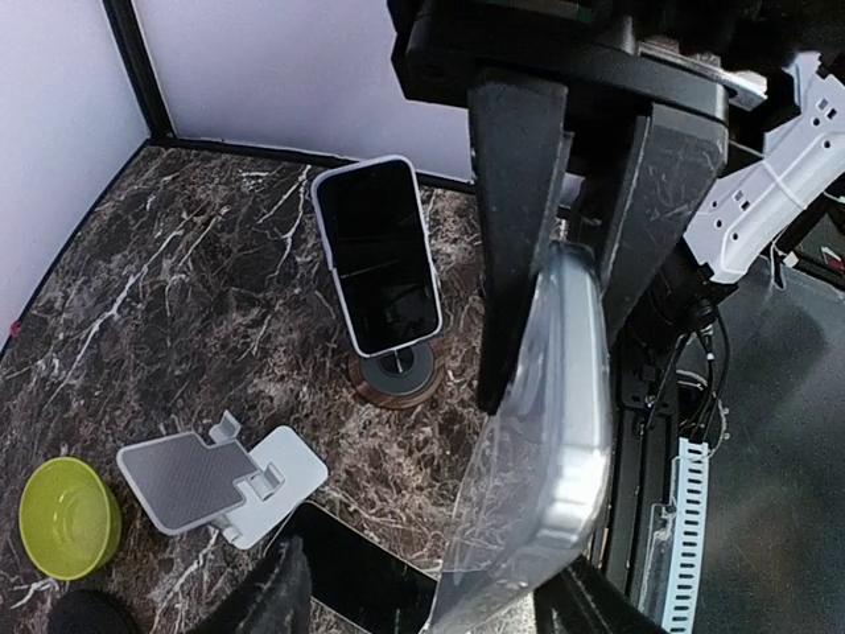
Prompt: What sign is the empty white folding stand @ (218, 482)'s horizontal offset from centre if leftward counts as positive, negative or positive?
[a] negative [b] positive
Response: [b]

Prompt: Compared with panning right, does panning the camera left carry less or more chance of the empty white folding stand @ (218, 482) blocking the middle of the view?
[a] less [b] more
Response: [b]

